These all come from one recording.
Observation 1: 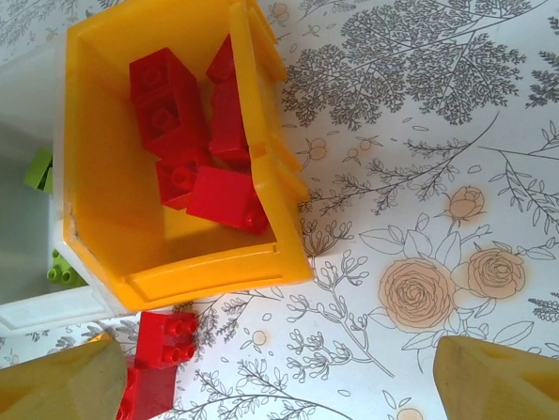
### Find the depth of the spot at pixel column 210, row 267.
201 mm

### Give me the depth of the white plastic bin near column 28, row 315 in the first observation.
246 mm

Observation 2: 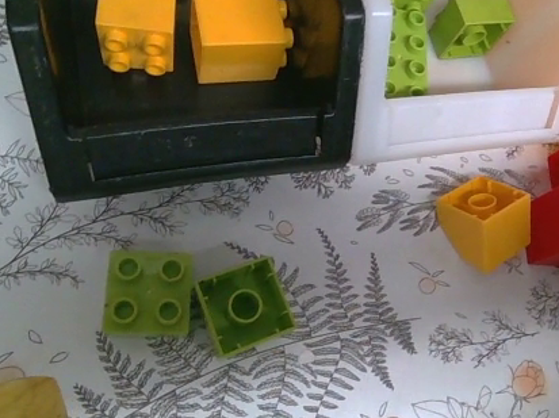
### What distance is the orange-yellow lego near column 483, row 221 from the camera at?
230 mm

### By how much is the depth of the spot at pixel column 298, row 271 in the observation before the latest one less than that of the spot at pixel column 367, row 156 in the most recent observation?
38 mm

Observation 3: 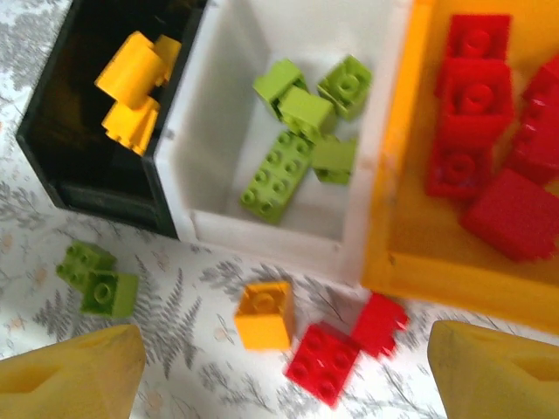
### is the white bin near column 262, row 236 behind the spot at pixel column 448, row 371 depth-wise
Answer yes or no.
yes

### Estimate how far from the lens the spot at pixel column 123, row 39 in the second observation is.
226 mm

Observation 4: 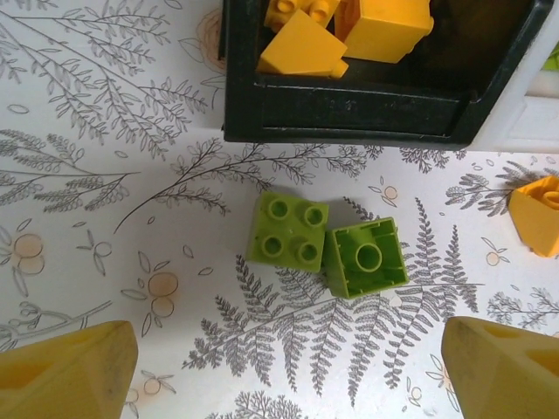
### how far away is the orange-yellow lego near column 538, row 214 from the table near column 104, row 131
230 mm

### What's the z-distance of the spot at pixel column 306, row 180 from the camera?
176 mm

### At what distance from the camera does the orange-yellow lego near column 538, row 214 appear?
188 mm

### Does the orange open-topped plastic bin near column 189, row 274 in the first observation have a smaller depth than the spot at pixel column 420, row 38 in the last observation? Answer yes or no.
no

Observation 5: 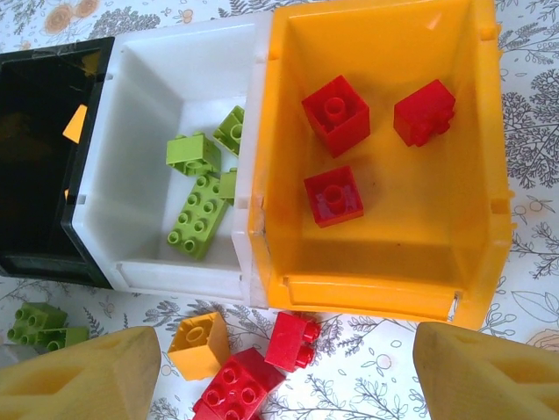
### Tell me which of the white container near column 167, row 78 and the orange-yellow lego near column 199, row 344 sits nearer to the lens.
the orange-yellow lego

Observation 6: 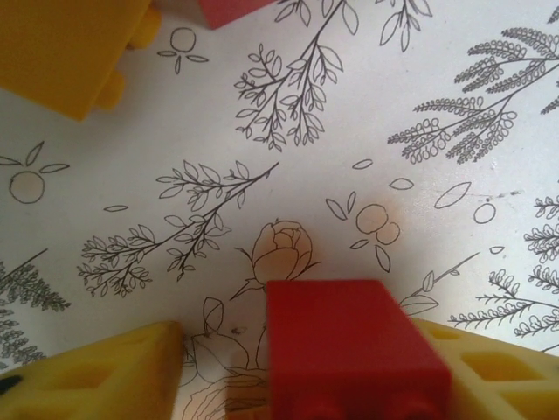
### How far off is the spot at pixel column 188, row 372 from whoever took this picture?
97 mm

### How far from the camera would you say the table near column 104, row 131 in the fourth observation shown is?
157 mm

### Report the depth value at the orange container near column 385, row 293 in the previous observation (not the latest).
187 mm

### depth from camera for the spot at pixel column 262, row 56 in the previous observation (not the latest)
204 mm

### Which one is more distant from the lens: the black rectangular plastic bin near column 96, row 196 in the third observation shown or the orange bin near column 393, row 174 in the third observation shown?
the black rectangular plastic bin

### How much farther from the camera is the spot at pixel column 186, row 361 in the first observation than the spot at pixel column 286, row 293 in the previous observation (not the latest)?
38 mm

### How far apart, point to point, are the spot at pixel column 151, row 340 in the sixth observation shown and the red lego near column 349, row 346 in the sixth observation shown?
45 mm

